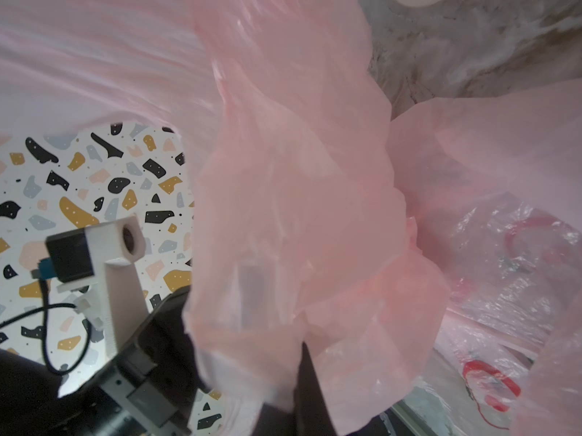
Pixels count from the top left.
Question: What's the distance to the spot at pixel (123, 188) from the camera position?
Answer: approximately 52.6 centimeters

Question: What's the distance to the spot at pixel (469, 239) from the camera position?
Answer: approximately 22.3 centimeters

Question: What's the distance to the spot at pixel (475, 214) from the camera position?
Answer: approximately 21.5 centimeters

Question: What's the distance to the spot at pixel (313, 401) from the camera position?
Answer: approximately 6.6 centimeters

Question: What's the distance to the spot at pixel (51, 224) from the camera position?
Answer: approximately 48.9 centimeters

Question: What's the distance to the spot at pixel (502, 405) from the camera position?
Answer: approximately 21.3 centimeters

